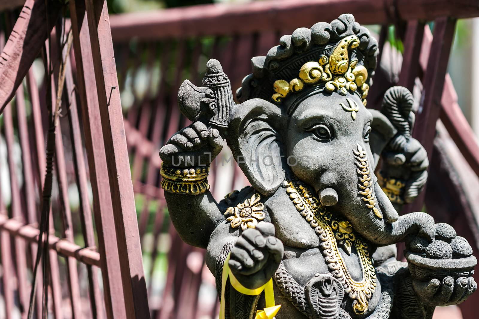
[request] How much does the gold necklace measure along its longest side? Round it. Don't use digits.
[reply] twenty centimetres
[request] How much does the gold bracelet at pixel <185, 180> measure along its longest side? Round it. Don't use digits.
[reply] six centimetres
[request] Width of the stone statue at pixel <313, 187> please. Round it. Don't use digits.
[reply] forty-seven centimetres
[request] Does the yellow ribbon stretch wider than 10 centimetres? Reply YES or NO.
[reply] NO
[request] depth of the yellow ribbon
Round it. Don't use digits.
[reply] ninety-nine centimetres
